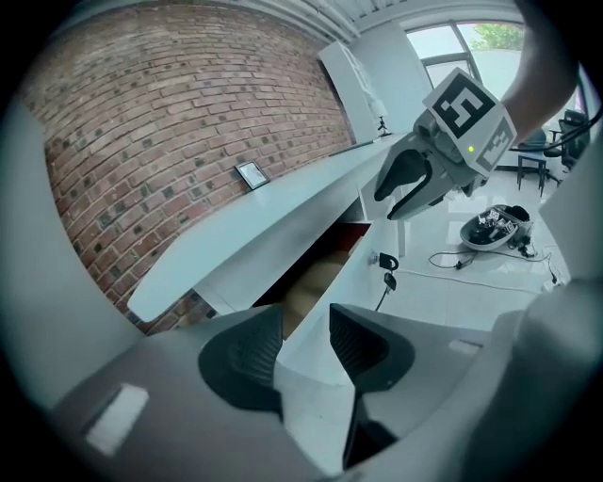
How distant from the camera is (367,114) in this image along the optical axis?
1056 mm

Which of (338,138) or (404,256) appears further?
(338,138)

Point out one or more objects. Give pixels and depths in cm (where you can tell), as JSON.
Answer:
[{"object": "key", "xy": [386, 265]}, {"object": "brick wall", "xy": [171, 114]}, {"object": "white counter", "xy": [274, 217], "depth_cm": 8.5}, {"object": "drawer", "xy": [319, 276], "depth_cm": 36.2}]

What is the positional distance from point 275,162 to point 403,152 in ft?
2.372

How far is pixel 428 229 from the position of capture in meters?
0.900

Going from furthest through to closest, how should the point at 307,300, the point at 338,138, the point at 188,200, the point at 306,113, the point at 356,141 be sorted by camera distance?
the point at 356,141, the point at 338,138, the point at 306,113, the point at 188,200, the point at 307,300

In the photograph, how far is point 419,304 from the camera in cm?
54.5

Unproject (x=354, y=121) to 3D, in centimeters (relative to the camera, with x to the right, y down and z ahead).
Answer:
(50.7, -117.4, 117.5)

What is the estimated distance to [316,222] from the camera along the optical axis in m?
0.203

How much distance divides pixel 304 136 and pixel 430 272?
1194 millimetres

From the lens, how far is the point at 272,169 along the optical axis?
0.732 m

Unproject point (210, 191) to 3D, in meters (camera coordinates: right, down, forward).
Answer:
(-0.401, -0.190, 0.522)

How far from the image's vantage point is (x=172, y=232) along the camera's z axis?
42.7 cm

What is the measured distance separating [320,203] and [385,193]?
0.102 metres

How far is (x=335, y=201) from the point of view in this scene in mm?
234

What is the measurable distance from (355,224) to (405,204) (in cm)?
16.4

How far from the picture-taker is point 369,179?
0.344 metres

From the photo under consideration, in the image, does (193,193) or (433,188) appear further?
(193,193)
